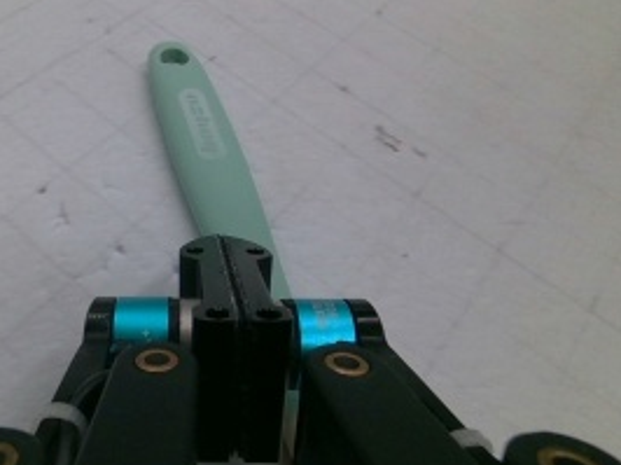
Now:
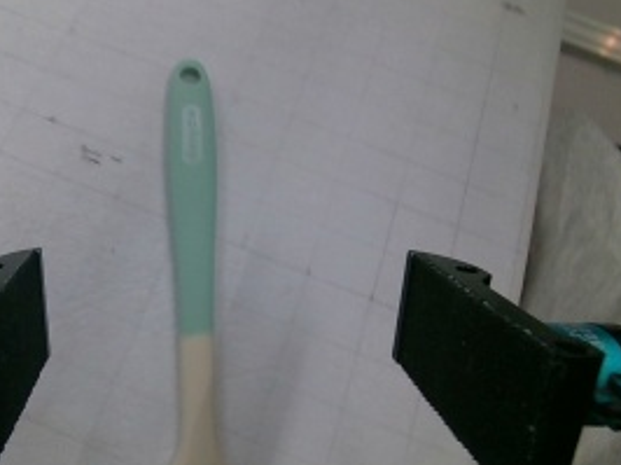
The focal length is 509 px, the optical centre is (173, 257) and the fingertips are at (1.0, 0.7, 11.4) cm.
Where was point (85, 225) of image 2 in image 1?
[371, 213]
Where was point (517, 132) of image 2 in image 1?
out of view
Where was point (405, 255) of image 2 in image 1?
out of view
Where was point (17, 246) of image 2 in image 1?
[281, 209]
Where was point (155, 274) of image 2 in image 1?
[456, 304]
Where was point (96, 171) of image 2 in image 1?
[392, 158]
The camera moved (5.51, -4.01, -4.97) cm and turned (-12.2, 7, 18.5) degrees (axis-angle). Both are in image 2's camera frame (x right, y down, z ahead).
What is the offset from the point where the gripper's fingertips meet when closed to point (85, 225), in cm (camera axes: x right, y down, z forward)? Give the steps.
Match in image 1: (371, 213)
Lens distortion: small
With the camera's turn undone = (371, 213) rotated by (12.2, -7, -18.5) degrees = (270, 53)
Shift in x = 270 − 85 = 185 px
Pixels from centre = 270 − 173 = 97 px
Depth = (focal length × move right − pixels from centre × move ahead) ÷ shift = (509 × 5.51 − 97 × (-4.97)) ÷ 185 = (2804.59 − (-482.09)) ÷ 185 = 3286.68 ÷ 185 = 17.8 cm
Right of the camera = (x − centre x) × depth ÷ focal length = (85 − 173) × 17.8 ÷ 509 = -3.1 cm
Down from the camera = (y − centre y) × depth ÷ focal length = (225 − 257) × 17.8 ÷ 509 = -1.1 cm
From the fingertips = (right, down, depth) − fingertips = (-3.1, -1.1, 17.8) − (1.0, 0.7, 11.4) = (-4.1, -1.8, 6.4) cm
Would closing now pinch that exact spot? no
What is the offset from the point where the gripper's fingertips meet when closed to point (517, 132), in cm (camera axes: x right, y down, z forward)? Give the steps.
Match in image 1: out of view, so can't triangulate
Depth by eye ≈ 20.1 cm
Right of the camera ≈ 13.8 cm
Down from the camera ≈ -5.0 cm
From the fingertips = (right, down, depth) − fingertips = (13.8, -5.0, 20.1) − (1.0, 0.7, 11.4) = (12.8, -5.7, 8.7) cm
Would closing now pinch that exact spot? no
